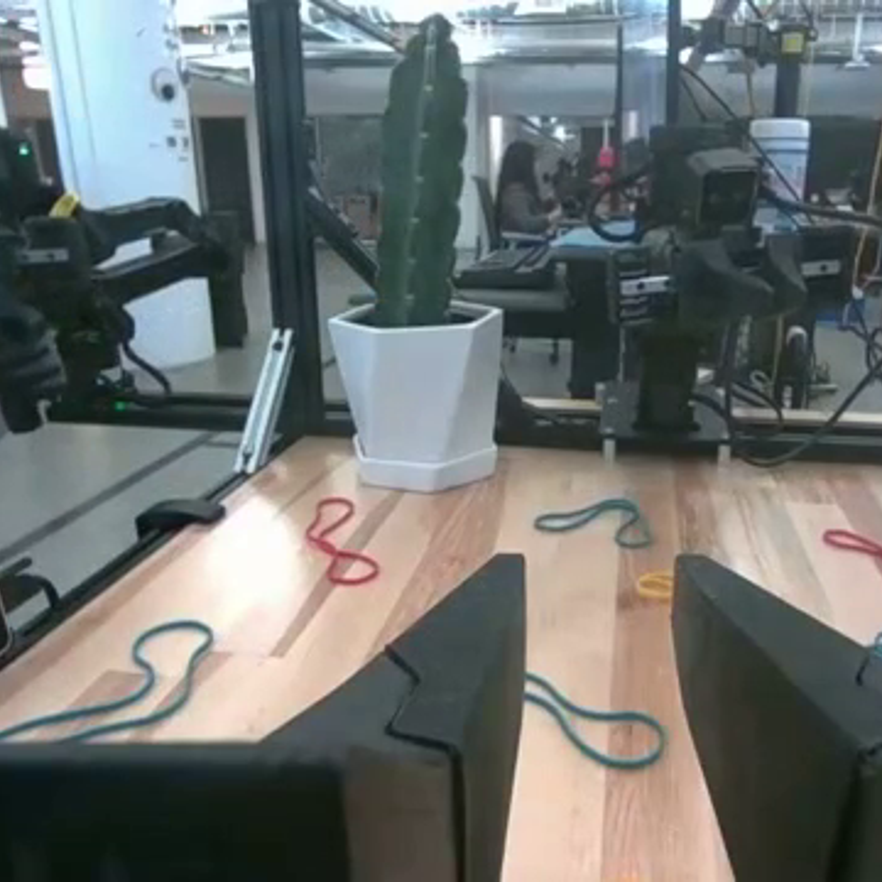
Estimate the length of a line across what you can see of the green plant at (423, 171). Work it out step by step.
True span ≈ 6.2 cm
Endpoints: (383, 170), (462, 173)
Span in the image = sqrt((462 - 383)^2 + (173 - 170)^2) = 79 px
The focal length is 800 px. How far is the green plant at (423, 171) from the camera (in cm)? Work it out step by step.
Distance = focal length * true span / span in the image = 800 * 6.2 / 79 = 62.8 cm
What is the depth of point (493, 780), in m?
0.08
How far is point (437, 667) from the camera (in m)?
0.07
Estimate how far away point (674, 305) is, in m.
0.57
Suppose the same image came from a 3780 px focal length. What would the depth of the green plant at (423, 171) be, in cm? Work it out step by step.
Distance = focal length * true span / span in the image = 3780 * 6.2 / 79 = 296.7 cm
